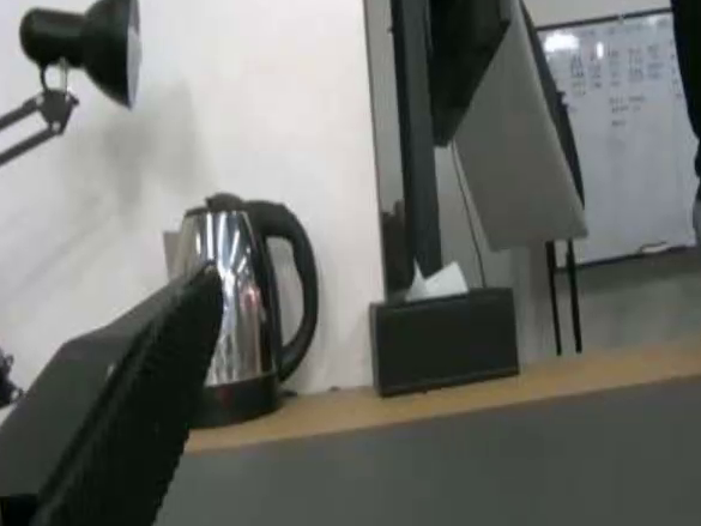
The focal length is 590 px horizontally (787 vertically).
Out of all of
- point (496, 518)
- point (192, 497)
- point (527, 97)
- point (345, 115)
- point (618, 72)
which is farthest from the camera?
point (618, 72)

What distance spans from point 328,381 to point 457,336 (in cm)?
22.4

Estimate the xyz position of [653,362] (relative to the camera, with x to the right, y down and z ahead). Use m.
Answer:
(0.391, 0.098, 0.726)

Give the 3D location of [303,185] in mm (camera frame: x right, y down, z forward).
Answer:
(-71, -91, 920)

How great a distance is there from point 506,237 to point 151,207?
1548 mm

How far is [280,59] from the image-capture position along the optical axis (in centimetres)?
92.0

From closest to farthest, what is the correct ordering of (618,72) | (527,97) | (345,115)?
(345,115) < (527,97) < (618,72)

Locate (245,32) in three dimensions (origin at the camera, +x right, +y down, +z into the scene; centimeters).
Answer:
(-16.4, -27.1, 92.1)

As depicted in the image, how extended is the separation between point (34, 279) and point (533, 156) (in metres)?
1.463

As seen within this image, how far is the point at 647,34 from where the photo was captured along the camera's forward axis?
2732mm

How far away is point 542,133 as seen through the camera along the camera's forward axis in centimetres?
180.7

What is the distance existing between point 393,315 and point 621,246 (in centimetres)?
243.9

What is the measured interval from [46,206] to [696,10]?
1.320m

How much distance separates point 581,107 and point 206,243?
96.87 inches

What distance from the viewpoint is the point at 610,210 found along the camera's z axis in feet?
9.268

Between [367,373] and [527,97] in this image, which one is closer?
[367,373]

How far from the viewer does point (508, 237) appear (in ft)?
7.154

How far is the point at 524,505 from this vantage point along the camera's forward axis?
0.395 m

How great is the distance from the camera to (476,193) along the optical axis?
2.199 m

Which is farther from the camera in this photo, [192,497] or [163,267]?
[163,267]

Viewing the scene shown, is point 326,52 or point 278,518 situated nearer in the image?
point 278,518

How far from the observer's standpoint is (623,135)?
2757 millimetres

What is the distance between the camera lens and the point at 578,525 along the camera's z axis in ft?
1.154
